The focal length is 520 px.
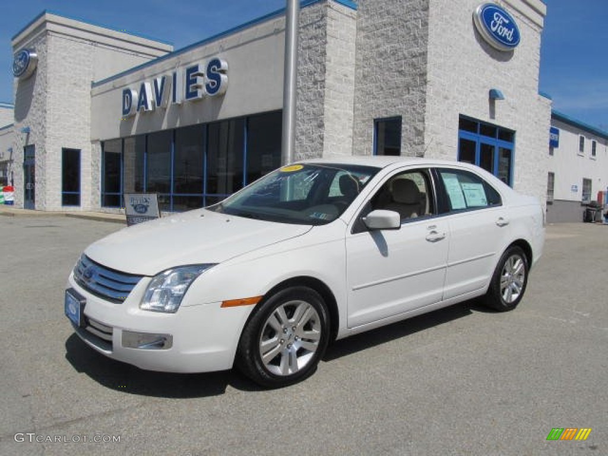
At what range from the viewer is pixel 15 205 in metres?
25.8

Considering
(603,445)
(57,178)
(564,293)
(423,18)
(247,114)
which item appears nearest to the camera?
(603,445)

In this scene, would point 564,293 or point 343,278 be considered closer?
point 343,278

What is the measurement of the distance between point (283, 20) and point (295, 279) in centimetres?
1072

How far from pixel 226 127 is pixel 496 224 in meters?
11.0

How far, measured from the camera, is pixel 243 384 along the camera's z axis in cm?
363

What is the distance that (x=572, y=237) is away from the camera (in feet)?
49.6

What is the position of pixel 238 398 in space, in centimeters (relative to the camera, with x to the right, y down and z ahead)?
(-43, 112, 341)

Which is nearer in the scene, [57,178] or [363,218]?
[363,218]

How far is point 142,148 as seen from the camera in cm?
1914

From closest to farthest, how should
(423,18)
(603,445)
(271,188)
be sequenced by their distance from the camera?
(603,445)
(271,188)
(423,18)

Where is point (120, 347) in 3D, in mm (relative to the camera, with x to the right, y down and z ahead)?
(-1154, 752, 3256)

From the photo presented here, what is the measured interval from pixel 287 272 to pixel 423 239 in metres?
1.48

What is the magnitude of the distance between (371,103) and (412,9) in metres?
2.18

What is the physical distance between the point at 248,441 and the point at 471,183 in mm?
3581

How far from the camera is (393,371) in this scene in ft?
12.8

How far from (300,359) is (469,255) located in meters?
2.12

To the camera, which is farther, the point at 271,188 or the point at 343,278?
the point at 271,188

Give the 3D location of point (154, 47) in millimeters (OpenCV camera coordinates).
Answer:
(-7001, -8415, 24203)

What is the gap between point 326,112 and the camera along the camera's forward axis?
1175 centimetres

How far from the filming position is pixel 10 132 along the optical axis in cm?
3512

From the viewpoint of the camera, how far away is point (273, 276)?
3.38m

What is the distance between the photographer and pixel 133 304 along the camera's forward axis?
10.6ft
